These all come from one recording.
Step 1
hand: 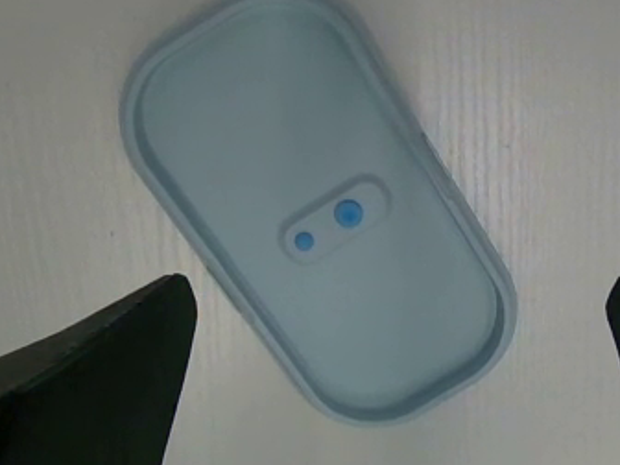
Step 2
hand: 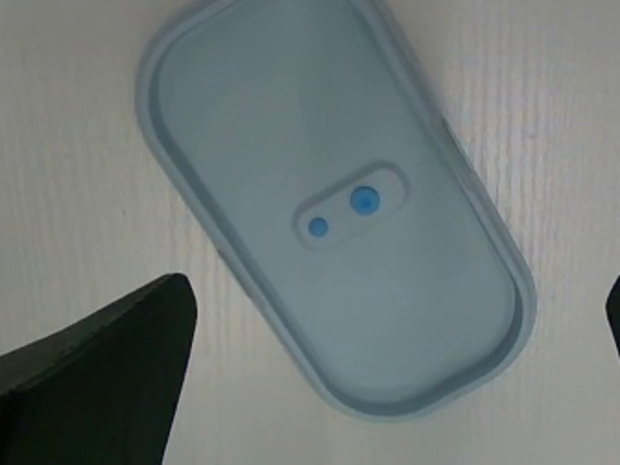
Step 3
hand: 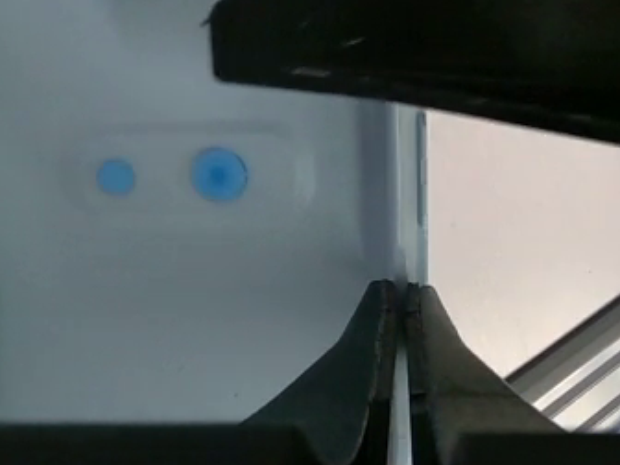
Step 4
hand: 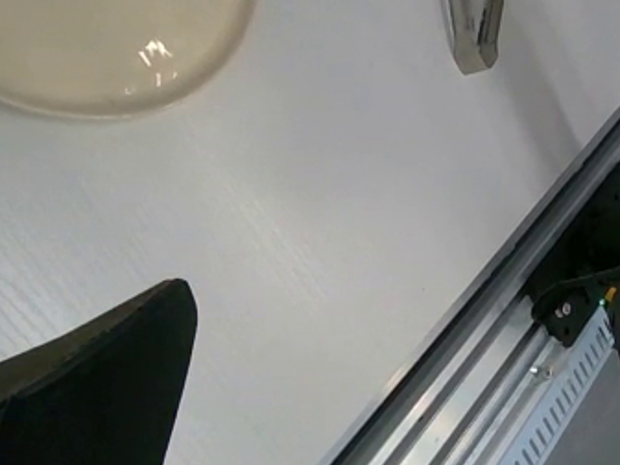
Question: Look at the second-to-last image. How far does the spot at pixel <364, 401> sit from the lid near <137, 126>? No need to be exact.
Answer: Roughly 89 mm.

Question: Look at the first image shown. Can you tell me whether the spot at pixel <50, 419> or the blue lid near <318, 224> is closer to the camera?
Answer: I'd say the spot at pixel <50, 419>.

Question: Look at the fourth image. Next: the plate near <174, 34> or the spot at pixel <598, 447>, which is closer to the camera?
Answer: Closer: the plate near <174, 34>

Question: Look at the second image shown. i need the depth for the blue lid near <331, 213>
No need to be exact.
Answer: The blue lid near <331, 213> sits about 285 mm away.

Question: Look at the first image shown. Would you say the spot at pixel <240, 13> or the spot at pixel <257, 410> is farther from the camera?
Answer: Farther: the spot at pixel <257, 410>

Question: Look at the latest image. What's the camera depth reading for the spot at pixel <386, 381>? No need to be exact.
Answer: 466 mm.

